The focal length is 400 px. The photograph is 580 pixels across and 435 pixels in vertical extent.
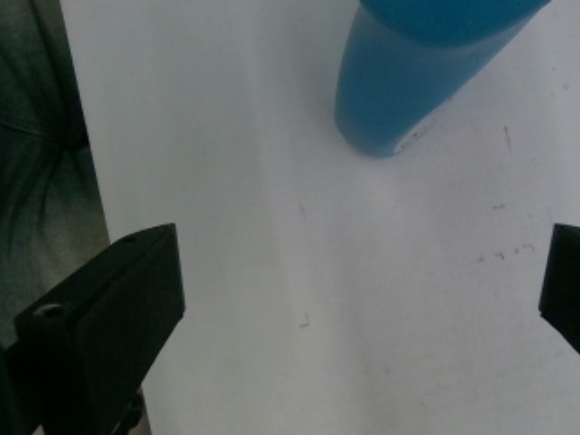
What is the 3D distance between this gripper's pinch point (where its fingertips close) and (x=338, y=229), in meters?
0.112

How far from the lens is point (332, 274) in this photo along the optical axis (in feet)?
0.729

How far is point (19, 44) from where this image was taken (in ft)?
1.261

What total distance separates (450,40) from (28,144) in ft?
1.360

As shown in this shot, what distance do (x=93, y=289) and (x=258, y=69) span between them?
18.9 cm

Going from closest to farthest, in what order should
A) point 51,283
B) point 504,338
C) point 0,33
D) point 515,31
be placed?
point 515,31, point 504,338, point 51,283, point 0,33

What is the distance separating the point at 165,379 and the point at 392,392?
0.128 meters

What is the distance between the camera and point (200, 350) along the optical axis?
0.753 feet

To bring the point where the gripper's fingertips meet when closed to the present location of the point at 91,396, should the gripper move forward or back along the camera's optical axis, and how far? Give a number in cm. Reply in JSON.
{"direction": "back", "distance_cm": 4.6}

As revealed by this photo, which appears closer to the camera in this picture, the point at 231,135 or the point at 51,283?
the point at 231,135

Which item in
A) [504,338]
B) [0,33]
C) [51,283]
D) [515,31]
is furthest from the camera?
[0,33]

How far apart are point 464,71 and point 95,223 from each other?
33.7cm

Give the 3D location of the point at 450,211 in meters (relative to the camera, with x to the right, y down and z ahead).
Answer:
(0.091, -0.004, 0.216)

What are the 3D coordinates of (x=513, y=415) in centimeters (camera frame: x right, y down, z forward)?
(12.5, 11.1, 20.8)

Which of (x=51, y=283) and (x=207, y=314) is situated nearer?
(x=207, y=314)

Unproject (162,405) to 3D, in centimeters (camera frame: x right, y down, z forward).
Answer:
(-7.2, 10.7, 23.1)

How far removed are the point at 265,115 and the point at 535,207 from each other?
0.163 metres

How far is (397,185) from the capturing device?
220 millimetres

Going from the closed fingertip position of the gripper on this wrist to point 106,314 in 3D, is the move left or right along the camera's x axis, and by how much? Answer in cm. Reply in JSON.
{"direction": "left", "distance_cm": 5.0}

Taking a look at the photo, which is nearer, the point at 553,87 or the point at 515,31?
the point at 515,31

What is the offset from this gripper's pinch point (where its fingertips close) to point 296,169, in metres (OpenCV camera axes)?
(-0.015, -0.034, 0.116)

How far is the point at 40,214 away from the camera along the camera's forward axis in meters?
0.362

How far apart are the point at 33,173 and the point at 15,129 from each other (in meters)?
0.042

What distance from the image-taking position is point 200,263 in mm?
231

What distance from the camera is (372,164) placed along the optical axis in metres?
0.222

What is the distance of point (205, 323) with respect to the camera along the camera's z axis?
23.0 centimetres

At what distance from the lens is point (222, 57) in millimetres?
234
